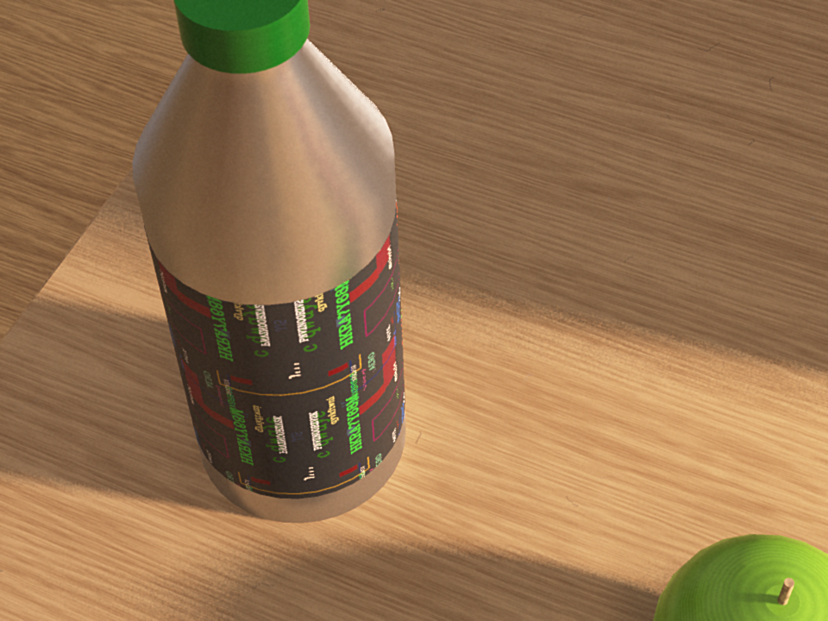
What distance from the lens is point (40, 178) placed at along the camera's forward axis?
1507 millimetres

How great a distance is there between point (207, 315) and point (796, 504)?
0.649ft

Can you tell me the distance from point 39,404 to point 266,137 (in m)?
0.183

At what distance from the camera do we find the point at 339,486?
1.520 ft

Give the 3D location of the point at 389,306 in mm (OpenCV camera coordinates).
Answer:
(-7, -1, 421)

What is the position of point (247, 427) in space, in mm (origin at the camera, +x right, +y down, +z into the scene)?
(-47, 33, 434)

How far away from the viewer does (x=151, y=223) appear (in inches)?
15.08

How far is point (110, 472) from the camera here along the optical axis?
0.487m

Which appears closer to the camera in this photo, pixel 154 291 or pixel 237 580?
pixel 237 580

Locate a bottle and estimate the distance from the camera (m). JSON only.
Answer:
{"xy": [277, 261], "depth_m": 0.373}

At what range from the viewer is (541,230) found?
544 millimetres

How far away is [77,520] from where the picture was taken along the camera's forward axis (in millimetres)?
477

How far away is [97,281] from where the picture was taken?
534 millimetres

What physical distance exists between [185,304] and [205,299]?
0.034 feet

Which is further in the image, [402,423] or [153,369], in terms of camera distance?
[153,369]

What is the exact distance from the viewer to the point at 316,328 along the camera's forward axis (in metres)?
0.398

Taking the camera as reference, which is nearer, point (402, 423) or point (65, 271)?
point (402, 423)

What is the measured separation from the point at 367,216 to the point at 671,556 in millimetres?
157
